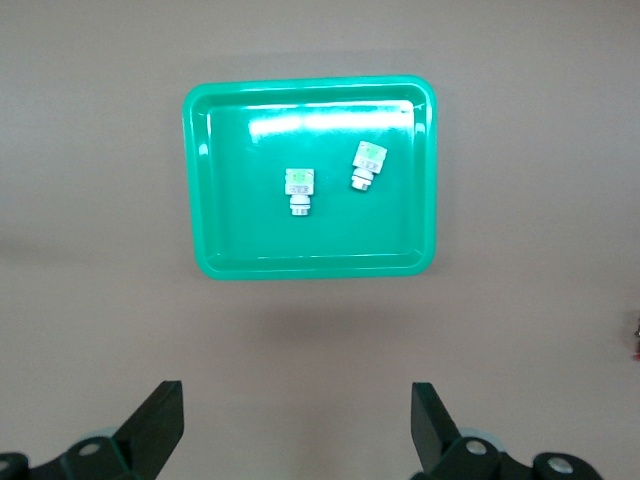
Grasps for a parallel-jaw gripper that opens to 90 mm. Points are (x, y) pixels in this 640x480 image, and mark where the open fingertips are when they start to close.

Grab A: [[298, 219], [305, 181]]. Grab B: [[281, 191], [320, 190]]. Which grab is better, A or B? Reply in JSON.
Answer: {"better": "B", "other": "finger_hits_object"}

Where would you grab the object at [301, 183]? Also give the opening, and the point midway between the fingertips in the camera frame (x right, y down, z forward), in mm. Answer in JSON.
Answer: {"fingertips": [[281, 192], [321, 191]], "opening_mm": 57, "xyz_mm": [-31, -74, 543]}

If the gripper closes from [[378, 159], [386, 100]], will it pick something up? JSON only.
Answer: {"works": false, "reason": "finger_hits_object"}

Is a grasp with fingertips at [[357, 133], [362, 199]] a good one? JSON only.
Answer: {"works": true}

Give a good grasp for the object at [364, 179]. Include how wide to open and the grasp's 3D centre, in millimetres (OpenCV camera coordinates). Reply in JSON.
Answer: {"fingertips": [[346, 160], [385, 173]], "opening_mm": 57, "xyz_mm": [59, -107, 534]}

